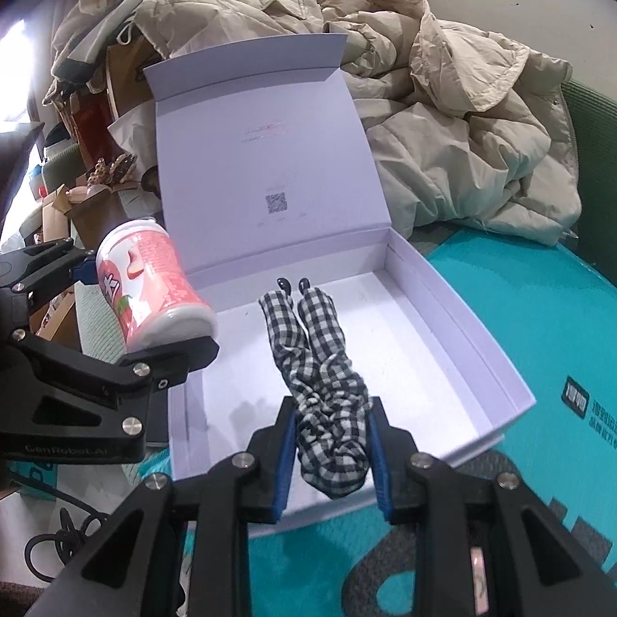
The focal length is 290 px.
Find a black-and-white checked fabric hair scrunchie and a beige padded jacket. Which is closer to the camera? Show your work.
Black-and-white checked fabric hair scrunchie: at (319, 361), depth ≈ 12.0 cm
Beige padded jacket: at (466, 124), depth ≈ 29.7 cm
Comparison: 12.0 < 29.7
Answer: black-and-white checked fabric hair scrunchie
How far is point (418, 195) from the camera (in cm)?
32.9
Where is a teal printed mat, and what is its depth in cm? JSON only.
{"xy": [570, 342], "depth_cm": 25.7}
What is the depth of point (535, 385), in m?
0.23
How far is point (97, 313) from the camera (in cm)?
30.2
